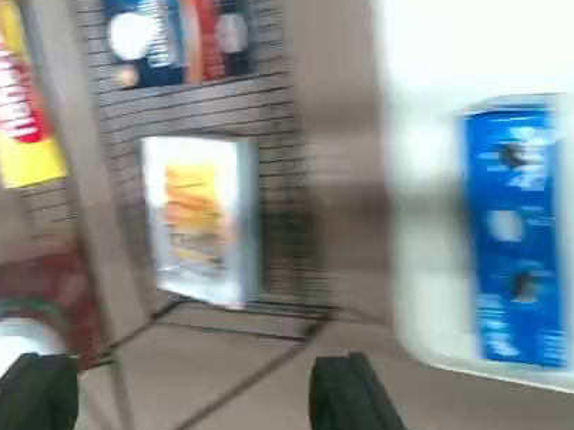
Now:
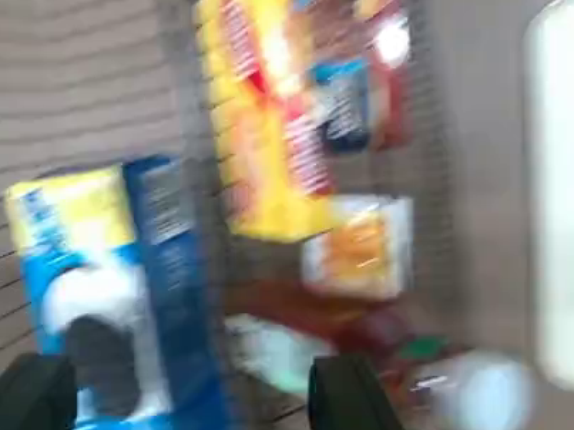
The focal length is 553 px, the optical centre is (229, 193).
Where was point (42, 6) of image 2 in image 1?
out of view
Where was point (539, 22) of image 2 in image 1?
out of view
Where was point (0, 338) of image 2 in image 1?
out of view
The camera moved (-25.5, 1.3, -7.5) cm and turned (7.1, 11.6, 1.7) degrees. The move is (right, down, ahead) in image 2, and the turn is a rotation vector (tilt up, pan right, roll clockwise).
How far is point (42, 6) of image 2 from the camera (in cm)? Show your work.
Same point in image 1: out of view, so can't triangulate
Depth ≈ 71.3 cm
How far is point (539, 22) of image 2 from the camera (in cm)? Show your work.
Same point in image 1: out of view, so can't triangulate
Depth ≈ 50.3 cm
